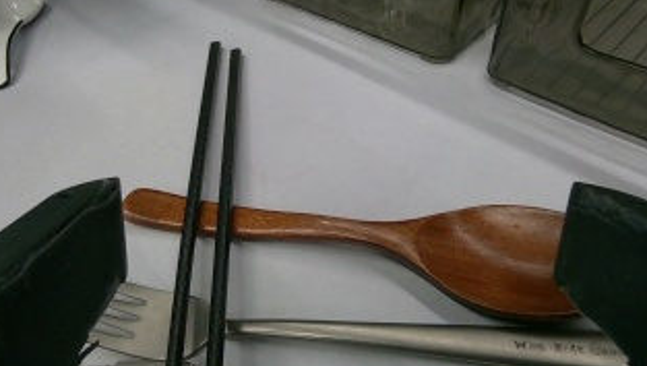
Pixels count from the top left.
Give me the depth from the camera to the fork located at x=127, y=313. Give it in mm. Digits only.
154
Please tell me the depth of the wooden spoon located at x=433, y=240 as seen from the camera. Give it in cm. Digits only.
15.4
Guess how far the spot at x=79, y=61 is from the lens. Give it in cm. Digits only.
27.3
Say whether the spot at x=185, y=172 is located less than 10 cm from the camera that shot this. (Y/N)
N
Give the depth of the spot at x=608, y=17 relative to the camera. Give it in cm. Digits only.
24.5
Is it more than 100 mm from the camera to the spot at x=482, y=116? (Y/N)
Y
